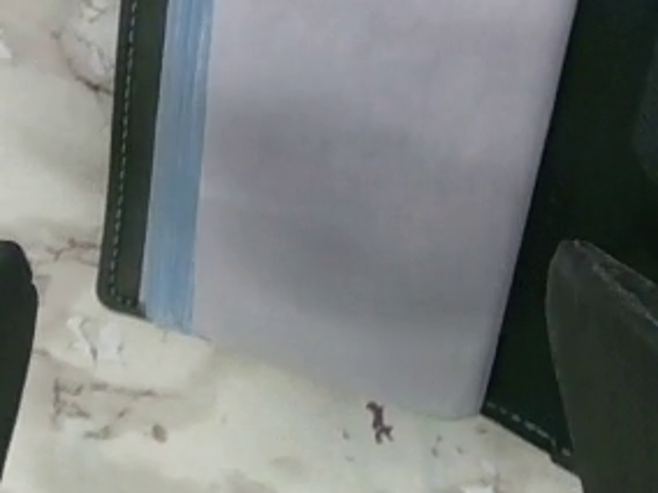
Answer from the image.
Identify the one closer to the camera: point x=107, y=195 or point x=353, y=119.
Point x=353, y=119.

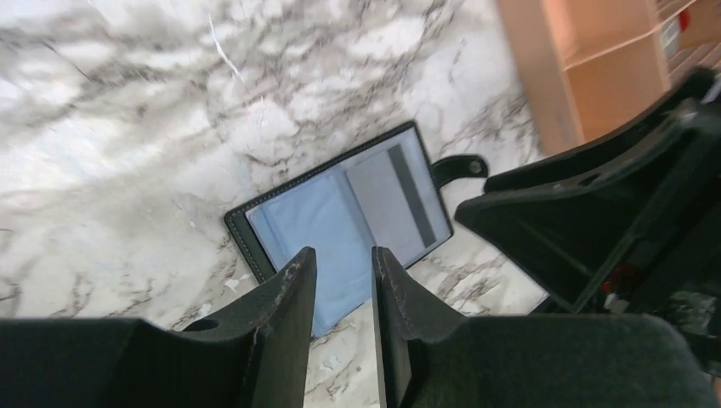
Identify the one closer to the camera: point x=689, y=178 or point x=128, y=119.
Point x=689, y=178.

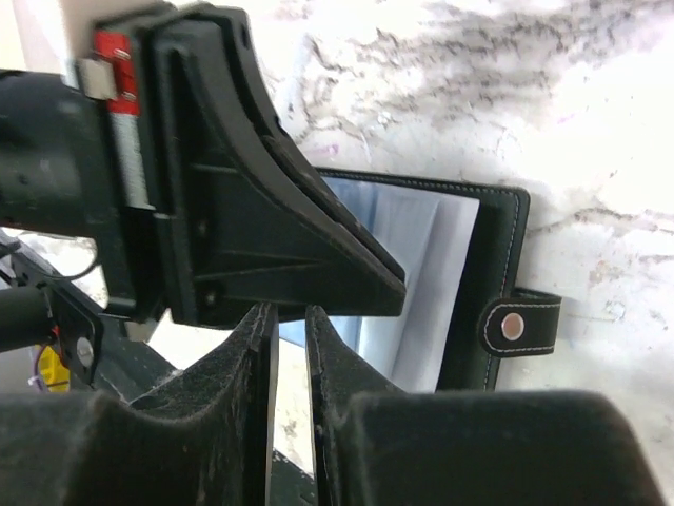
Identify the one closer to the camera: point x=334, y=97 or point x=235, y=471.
Point x=235, y=471.

